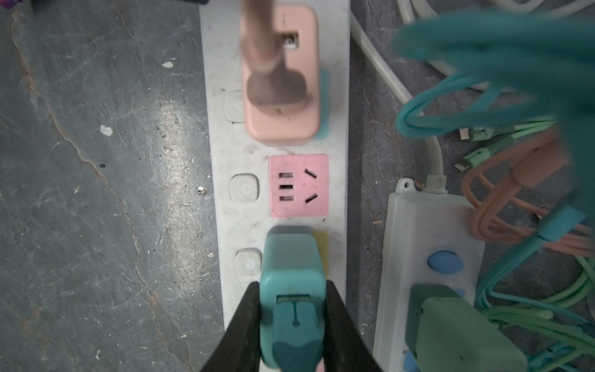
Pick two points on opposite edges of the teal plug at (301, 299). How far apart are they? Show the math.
True size ≈ 2.5 cm
Opposite edges: (260, 298), (325, 300)
Apparent size = √((325 − 260)² + (300 − 298)²) = 65 px
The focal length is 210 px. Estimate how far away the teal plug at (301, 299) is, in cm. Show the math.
Depth = focal length × true size ÷ apparent size = 210 × 2.5 ÷ 65 = 8.1 cm
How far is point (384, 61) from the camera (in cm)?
14.0
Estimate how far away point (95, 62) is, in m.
0.134
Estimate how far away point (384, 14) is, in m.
0.136
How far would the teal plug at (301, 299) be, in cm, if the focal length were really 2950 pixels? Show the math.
Depth = focal length × true size ÷ apparent size = 2950 × 2.5 ÷ 65 = 113.5 cm
